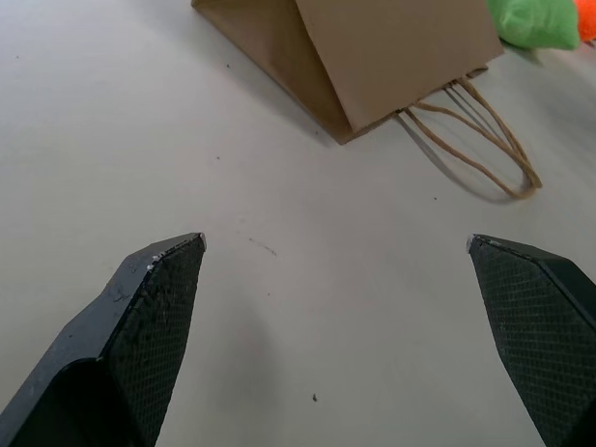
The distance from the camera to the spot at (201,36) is 23.8 centimeters.
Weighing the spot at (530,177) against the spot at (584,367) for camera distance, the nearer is the spot at (584,367).
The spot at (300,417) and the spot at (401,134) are 18.2 centimeters apart.
